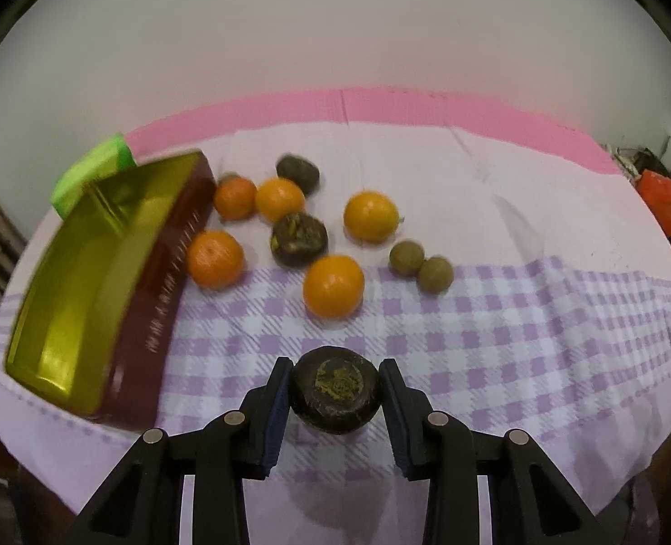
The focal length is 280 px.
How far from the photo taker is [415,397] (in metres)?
0.09

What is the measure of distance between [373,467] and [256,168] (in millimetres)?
300

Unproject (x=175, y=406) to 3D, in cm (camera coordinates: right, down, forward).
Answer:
(-10.3, 8.4, 14.2)

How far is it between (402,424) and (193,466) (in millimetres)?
64

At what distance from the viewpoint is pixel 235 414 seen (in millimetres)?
74

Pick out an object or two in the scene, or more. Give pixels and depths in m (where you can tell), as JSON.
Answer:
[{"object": "lilac checked cloth", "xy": [491, 339], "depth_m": 0.169}, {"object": "gold-lined maroon box", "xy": [84, 295]}]

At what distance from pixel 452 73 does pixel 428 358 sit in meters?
0.49

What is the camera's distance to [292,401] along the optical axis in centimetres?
10.0

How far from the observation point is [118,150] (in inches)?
9.90

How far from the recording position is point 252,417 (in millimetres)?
75

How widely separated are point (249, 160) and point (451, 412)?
1.051ft

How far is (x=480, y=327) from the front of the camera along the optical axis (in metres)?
0.17

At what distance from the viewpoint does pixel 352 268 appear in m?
0.17

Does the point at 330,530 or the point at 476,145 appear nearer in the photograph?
the point at 330,530

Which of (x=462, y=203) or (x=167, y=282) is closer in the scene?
(x=167, y=282)

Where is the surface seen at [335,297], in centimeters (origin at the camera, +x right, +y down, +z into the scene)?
(0.0, 1.4, 16.1)

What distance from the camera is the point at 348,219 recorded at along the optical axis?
207 mm
